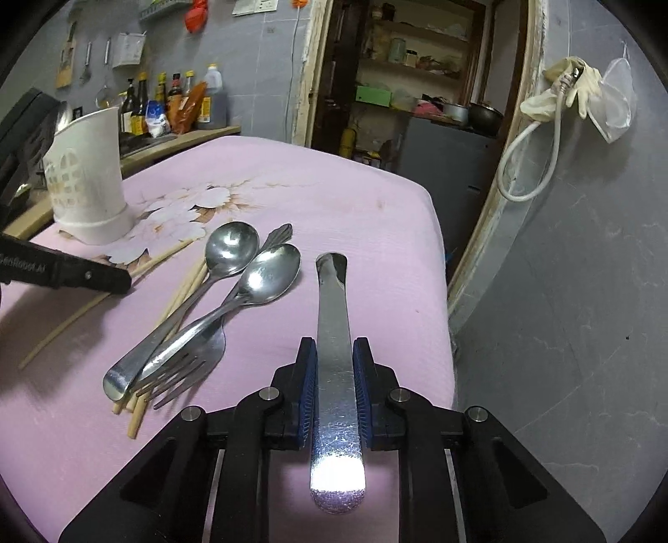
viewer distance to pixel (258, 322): 14.2 cm
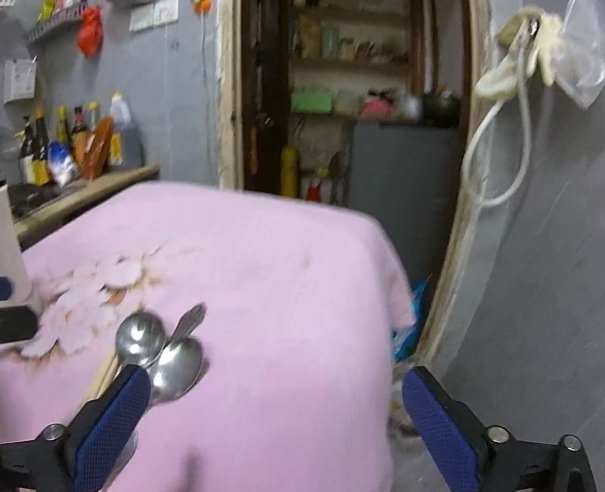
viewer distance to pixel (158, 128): 82.5 cm
